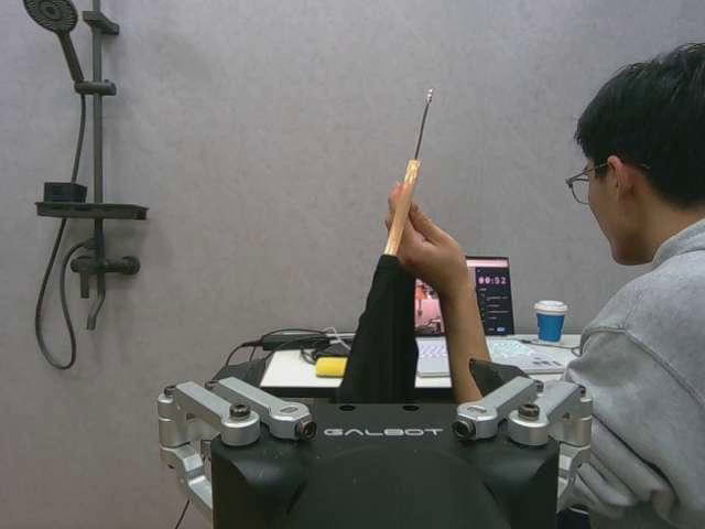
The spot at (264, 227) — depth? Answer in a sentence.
The depth is 1.168 metres.
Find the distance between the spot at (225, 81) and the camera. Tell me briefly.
Approximately 1.149 metres.
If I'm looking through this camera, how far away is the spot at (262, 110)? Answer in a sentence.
I'd estimate 1.158 metres.
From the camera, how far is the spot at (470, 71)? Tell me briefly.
Estimated at 1.197 metres.
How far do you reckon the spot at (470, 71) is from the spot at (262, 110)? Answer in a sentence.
They're about 0.661 metres apart.
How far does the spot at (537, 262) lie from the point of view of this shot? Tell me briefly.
Roughly 1.228 metres.
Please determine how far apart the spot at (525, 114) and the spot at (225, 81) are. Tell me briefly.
roughly 0.943 metres
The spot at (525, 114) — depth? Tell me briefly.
1.214 metres from the camera.
